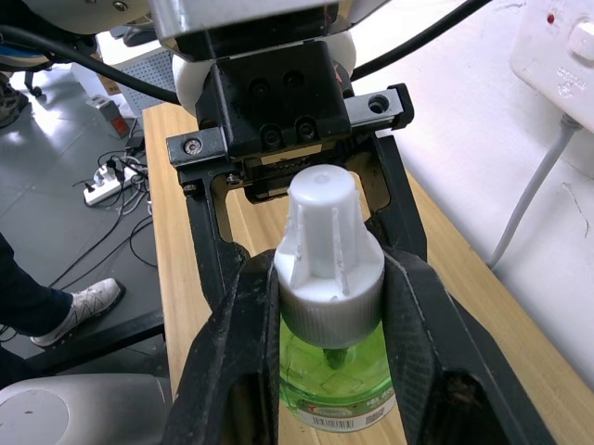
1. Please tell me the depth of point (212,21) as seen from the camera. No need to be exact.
8 centimetres
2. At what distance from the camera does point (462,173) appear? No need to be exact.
33 centimetres
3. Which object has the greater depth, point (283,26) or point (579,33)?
Point (579,33)
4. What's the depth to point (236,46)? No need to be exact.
9 centimetres
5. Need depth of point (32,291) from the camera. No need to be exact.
93 centimetres
